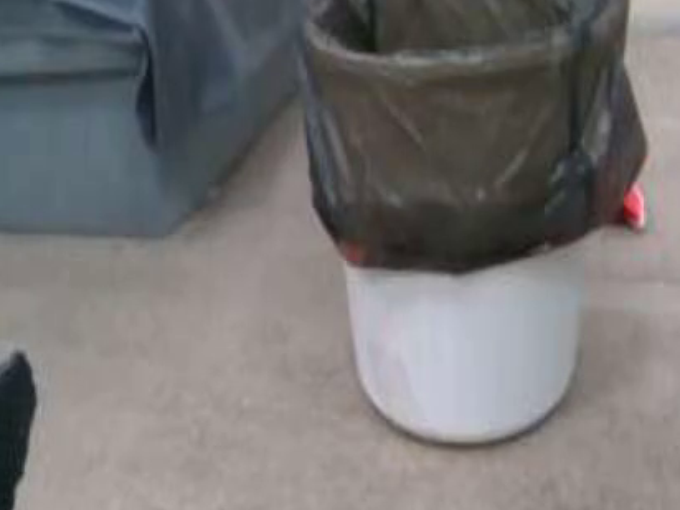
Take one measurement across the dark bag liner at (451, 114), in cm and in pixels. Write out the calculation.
Physical span ≈ 24.6 cm
Opposite edges: (308, 130), (633, 95)
Span in pixels = √((633 − 308)² + (130 − 95)²) = 327 px
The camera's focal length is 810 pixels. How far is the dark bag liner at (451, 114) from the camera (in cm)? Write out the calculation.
Depth = focal length × physical span / span in pixels = 810 × 24.6 / 327 = 60.9 cm
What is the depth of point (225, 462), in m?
0.701
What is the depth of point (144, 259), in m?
1.008
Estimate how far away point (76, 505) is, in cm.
68.0
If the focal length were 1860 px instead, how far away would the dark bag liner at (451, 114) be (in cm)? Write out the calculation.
Depth = focal length × physical span / span in pixels = 1860 × 24.6 / 327 = 139.9 cm
